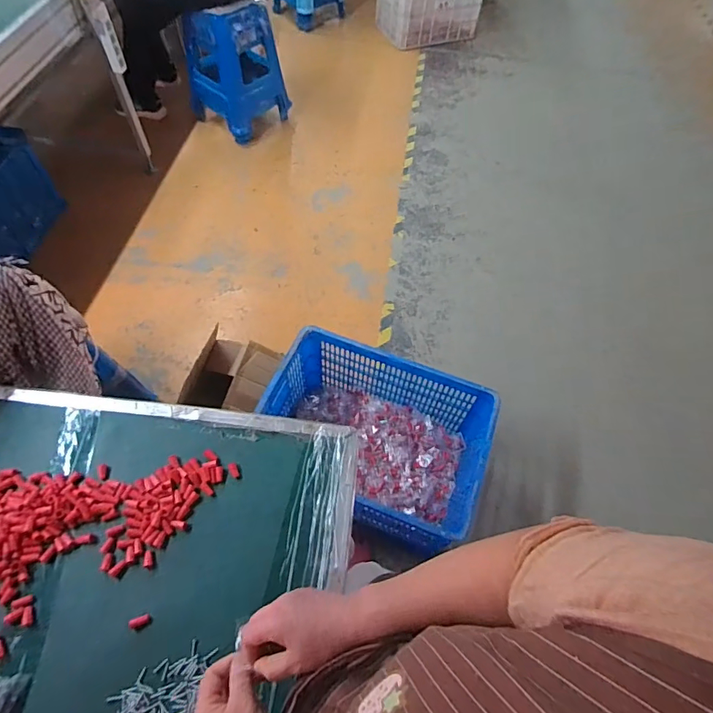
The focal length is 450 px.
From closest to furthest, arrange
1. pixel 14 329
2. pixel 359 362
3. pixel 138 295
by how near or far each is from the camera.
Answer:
pixel 14 329
pixel 359 362
pixel 138 295

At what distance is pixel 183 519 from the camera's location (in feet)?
2.145

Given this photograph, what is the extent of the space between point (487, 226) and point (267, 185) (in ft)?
3.544

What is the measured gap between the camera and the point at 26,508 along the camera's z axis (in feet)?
2.119

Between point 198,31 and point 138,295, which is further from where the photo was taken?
point 198,31

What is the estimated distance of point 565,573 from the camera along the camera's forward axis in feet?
0.981

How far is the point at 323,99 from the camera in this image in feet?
8.402

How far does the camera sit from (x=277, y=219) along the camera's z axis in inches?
81.90

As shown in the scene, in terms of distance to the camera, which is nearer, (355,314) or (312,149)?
(355,314)

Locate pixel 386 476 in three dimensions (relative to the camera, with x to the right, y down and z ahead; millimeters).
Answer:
(91, 368, 1370)

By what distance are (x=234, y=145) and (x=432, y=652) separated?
8.208ft

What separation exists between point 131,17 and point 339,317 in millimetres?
1695

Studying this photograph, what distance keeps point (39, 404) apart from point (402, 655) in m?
0.702

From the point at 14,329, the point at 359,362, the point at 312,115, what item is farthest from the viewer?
the point at 312,115

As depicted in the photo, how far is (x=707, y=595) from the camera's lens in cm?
20.1

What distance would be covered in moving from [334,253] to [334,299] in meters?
0.255

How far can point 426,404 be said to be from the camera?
4.714 feet

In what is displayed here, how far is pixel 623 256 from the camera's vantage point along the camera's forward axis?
6.296ft

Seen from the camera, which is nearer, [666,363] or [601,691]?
[601,691]

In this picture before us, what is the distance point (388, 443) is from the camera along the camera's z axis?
4.676 feet

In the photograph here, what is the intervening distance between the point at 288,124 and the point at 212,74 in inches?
17.55

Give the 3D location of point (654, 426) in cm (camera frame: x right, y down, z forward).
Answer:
(102.9, 24.1, 154.4)

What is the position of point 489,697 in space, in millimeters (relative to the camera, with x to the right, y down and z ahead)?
(72, 184, 241)
